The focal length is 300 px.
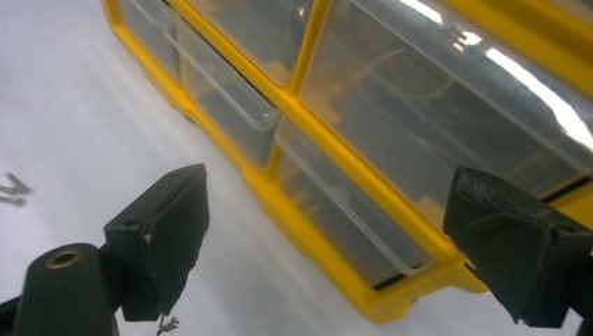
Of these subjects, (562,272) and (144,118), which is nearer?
(562,272)

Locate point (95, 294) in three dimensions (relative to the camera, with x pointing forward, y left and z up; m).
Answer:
(0.053, 0.035, -0.022)

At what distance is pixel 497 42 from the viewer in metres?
0.09

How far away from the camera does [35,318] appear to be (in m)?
0.05

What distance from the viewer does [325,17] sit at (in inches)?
5.40

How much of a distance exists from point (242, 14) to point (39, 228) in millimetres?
209

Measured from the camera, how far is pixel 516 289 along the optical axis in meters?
0.07

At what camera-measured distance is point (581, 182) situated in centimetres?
9.5

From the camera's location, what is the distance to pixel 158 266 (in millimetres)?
67

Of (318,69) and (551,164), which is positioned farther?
(318,69)

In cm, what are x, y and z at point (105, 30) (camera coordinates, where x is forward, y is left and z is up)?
(34.5, 21.7, 15.9)

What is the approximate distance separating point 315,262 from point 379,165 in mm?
113

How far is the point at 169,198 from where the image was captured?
0.07 m

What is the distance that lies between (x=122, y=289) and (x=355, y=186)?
0.413ft

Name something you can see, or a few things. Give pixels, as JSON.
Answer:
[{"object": "screws", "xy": [13, 191]}]

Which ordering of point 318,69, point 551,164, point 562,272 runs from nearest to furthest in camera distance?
1. point 562,272
2. point 551,164
3. point 318,69

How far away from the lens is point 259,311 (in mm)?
221

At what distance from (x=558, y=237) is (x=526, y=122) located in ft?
0.16
